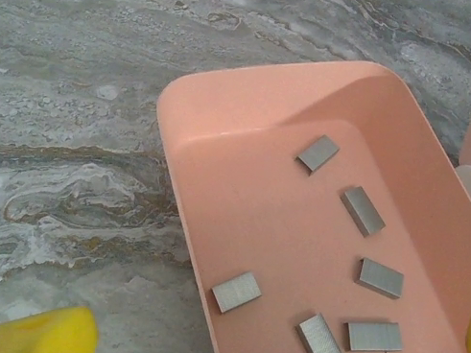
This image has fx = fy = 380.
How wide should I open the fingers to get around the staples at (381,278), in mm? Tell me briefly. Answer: A gripper closing on the staples at (381,278) needs an opening of about 13 millimetres.
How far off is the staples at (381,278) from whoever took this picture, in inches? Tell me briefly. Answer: Seen from the camera, the staples at (381,278) lies at a depth of 7.4 inches.
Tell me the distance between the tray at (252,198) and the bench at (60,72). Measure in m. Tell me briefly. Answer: The Euclidean distance from the tray at (252,198) to the bench at (60,72) measures 0.124 metres.
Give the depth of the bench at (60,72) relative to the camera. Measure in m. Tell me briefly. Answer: The distance between the lens and the bench at (60,72) is 0.200 metres.
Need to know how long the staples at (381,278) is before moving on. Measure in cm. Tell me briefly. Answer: The estimated length of the staples at (381,278) is 2.3 centimetres.
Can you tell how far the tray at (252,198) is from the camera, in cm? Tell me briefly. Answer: The tray at (252,198) lies at roughly 19.5 centimetres from the camera.
